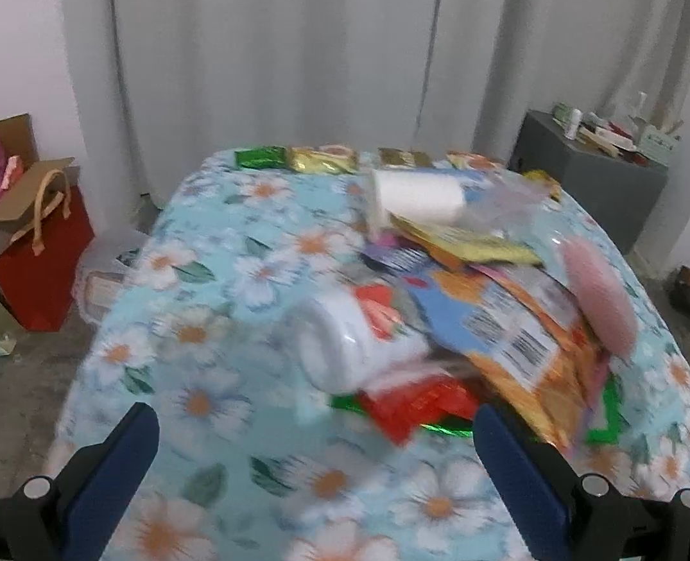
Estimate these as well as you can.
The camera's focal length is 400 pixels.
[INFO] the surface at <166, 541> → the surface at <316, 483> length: 10 cm.
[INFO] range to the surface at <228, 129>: 111 cm.
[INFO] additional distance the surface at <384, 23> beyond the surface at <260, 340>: 64 cm.
